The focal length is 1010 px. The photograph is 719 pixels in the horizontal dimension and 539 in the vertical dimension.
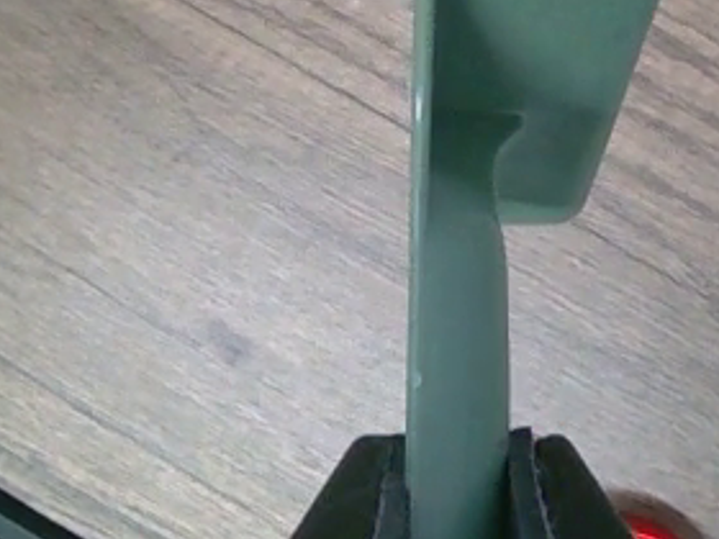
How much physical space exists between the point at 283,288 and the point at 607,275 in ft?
0.335

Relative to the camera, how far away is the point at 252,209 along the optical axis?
0.324m

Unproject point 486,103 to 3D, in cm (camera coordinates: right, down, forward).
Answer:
(1.3, -1.7, 10.0)

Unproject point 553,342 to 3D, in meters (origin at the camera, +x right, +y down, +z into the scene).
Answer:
(0.060, 0.022, 0.311)

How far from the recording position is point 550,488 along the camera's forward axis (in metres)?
0.080

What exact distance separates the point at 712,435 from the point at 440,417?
0.248 metres

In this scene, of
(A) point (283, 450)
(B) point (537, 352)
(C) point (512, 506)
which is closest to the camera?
(C) point (512, 506)

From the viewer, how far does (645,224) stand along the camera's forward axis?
0.297 m

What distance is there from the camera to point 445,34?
91 millimetres

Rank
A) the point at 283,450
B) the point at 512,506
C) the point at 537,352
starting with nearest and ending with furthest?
the point at 512,506 → the point at 537,352 → the point at 283,450

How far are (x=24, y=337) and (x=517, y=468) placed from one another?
0.295 metres

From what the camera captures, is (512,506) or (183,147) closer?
(512,506)

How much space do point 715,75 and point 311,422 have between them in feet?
0.548

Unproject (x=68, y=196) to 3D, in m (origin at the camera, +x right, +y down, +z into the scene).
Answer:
(-0.096, -0.025, 0.338)

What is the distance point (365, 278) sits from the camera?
32.0cm

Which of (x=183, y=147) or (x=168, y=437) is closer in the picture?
(x=183, y=147)

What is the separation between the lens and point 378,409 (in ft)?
1.079

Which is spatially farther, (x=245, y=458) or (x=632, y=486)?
(x=245, y=458)

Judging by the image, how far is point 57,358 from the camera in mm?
351

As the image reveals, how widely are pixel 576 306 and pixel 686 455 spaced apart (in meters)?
0.057

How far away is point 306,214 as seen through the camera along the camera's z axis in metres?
0.321

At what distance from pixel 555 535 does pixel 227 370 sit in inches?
10.69

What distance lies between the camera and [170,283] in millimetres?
336
